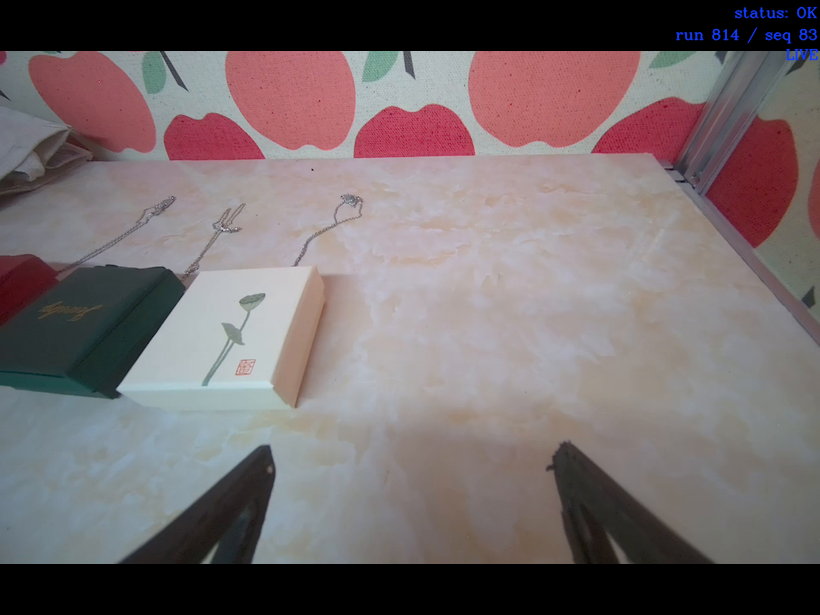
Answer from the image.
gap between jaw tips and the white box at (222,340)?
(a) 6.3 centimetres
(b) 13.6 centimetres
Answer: (b) 13.6 centimetres
